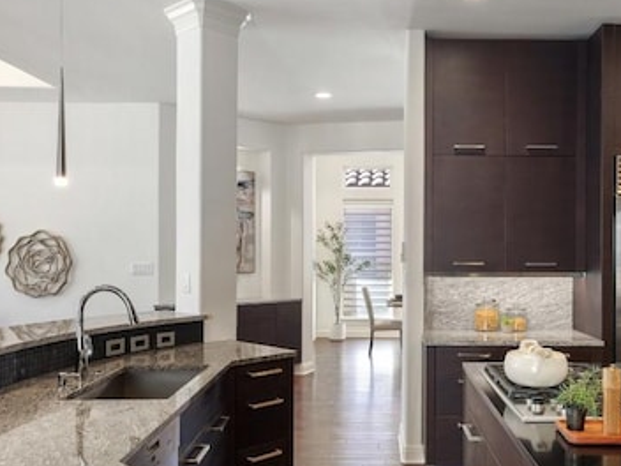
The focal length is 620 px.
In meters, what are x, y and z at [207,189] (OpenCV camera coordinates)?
(-0.58, -0.24, 3.69)

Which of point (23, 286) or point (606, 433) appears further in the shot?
point (23, 286)

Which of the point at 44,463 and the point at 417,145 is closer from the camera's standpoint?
the point at 44,463

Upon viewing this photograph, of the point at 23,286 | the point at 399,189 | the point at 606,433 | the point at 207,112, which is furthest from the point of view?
the point at 399,189

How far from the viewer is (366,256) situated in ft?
35.6

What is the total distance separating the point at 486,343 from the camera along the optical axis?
372 cm

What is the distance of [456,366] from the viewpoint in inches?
149

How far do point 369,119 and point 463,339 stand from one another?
3.74 metres

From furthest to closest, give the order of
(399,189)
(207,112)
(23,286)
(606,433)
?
(399,189)
(23,286)
(207,112)
(606,433)

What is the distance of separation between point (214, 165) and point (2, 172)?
12.7 ft

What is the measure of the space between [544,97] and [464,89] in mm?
541

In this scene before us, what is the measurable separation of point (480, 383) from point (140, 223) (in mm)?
4849

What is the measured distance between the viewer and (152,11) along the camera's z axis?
13.0 feet

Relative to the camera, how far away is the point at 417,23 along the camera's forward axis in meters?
3.96

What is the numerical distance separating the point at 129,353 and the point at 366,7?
237cm

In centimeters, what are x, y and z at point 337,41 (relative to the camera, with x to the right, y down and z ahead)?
(20, -132, 437)

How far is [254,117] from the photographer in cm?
712

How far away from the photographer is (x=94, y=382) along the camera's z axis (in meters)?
2.62

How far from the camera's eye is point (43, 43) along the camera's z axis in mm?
4733

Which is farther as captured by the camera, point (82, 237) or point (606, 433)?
point (82, 237)

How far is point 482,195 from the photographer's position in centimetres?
408

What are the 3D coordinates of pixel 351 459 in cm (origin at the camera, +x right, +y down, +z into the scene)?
(28, 153, 411)

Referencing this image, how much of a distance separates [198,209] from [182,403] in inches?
63.3
